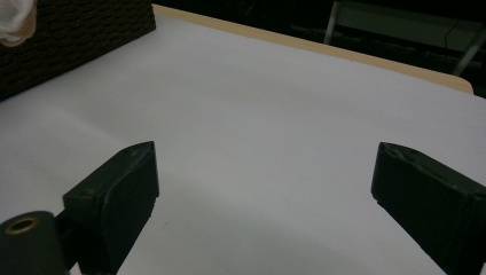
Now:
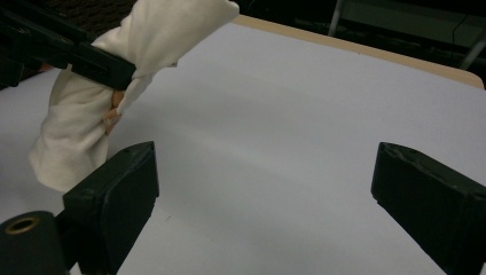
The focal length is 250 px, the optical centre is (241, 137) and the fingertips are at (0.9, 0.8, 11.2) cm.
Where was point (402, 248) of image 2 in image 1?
[398, 249]
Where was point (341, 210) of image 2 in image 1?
[337, 212]
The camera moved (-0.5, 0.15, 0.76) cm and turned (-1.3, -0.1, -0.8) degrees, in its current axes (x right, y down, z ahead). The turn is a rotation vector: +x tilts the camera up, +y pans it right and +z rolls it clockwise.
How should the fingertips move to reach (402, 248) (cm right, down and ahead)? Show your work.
Match in image 1: (398, 249)
Lens distortion: small, but the parallax is too slight for a reliable depth
Estimated depth ≈ 20.1 cm
Right of the camera ≈ 13.1 cm
Down from the camera ≈ 9.0 cm
Offset = (right, down, depth) − fingertips = (13.1, 9.0, 20.1) − (0.9, 0.8, 11.2) = (12.2, 8.2, 8.9) cm
Would the fingertips close on that exact spot? no
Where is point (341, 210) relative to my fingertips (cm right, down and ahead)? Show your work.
Match in image 1: (337, 212)
Lens distortion: small
With the camera's turn undone = (337, 212) rotated by (1.3, 0.1, 0.8) degrees = (336, 207)
Disparity in x = 336 − 341 = -5 px, too small to triangulate
Estimated depth ≈ 22.1 cm
Right of the camera = (x − centre x) × depth ÷ focal length = (341 − 241) × 22.1 ÷ 250 = 8.8 cm
Down from the camera = (y − centre y) × depth ÷ focal length = (210 − 137) × 22.1 ÷ 250 = 6.5 cm
Offset = (right, down, depth) − fingertips = (8.8, 6.5, 22.1) − (0.9, 0.8, 11.2) = (7.9, 5.7, 10.9) cm
Would the fingertips close on that exact spot? no
